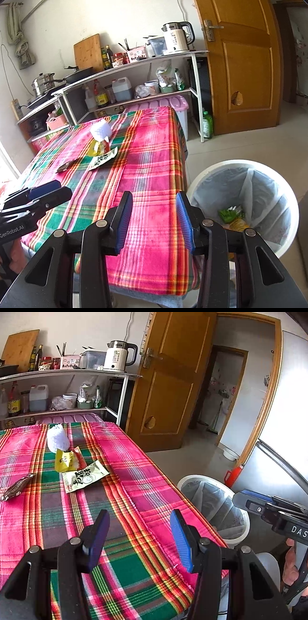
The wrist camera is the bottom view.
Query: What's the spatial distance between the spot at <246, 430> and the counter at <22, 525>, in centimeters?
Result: 268.3 centimeters
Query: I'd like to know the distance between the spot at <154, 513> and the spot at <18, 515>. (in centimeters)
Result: 21.5 centimeters
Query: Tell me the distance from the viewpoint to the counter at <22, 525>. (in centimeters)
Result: 12.4 centimeters
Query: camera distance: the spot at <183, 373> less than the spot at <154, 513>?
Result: nope
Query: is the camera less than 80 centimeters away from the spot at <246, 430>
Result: nope
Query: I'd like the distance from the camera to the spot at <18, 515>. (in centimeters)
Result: 13.3 centimeters
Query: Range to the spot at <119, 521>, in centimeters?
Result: 19.2 centimeters
